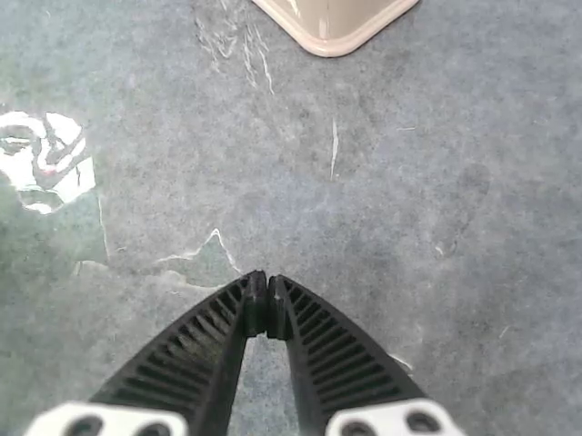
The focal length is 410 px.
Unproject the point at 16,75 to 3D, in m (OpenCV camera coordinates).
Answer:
(-0.141, -0.072, 0.217)

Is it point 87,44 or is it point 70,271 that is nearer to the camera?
point 70,271

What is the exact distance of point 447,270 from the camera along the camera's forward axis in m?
0.16

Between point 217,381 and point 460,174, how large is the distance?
128 millimetres

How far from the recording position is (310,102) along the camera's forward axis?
189mm

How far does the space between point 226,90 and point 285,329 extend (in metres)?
0.13

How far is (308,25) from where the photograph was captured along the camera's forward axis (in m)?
0.20

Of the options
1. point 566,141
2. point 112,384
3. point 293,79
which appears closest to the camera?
point 112,384

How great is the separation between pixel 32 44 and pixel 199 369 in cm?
21.8

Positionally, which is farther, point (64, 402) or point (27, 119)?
point (27, 119)

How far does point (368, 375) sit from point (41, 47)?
0.770 feet

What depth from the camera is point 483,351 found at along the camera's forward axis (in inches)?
5.70

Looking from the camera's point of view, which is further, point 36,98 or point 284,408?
point 36,98

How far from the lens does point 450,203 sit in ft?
0.54

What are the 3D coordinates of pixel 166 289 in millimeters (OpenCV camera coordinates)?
(-48, 31, 167)

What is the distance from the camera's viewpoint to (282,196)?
17.5cm

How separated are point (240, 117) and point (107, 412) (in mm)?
143

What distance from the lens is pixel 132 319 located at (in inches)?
6.50

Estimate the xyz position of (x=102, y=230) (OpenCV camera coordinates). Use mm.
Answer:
(-80, 7, 180)

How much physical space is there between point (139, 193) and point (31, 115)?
7.7 cm

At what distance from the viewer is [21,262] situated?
0.18 meters

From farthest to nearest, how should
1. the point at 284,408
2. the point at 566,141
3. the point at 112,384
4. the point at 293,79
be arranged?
the point at 293,79 → the point at 566,141 → the point at 284,408 → the point at 112,384

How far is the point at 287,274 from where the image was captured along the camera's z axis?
0.16m
